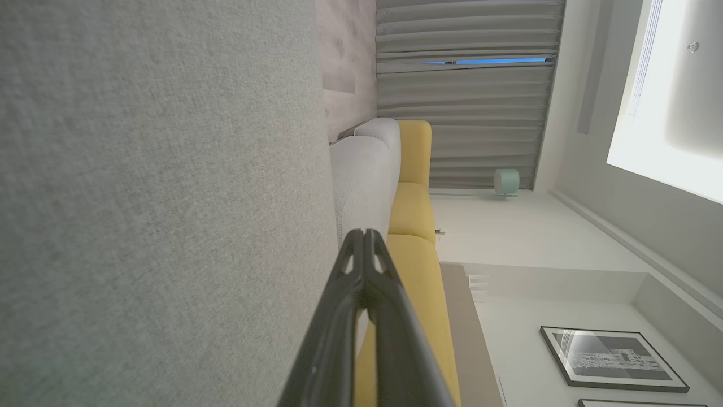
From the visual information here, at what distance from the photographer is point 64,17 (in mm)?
84
